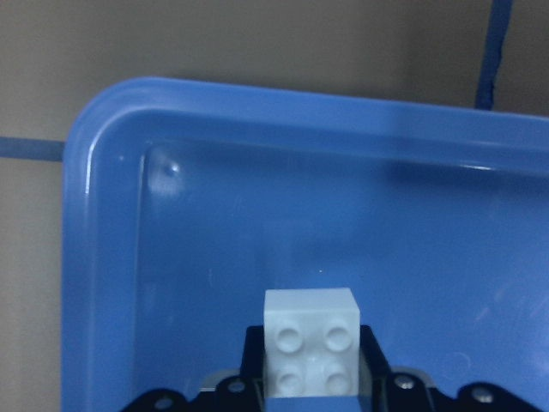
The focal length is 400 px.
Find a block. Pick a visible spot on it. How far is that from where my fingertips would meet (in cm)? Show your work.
Where the fingertips would meet: pixel (307, 350), depth ≈ 16.0 cm
Block: pixel (311, 325), depth ≈ 13.8 cm
Forward = object depth − fingertip depth = 13.8 − 16.0 = -2.2 cm
Right of the fingertips ≈ 0.0 cm
Down from the fingertips ≈ -1.7 cm
Distance = √(forward² + right² + down²) = √((-2.2)² + 0.0² + (-1.7)²) = 2.8 cm
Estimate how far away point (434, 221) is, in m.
0.205
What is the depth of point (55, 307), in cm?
20.5
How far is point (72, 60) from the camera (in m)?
0.185
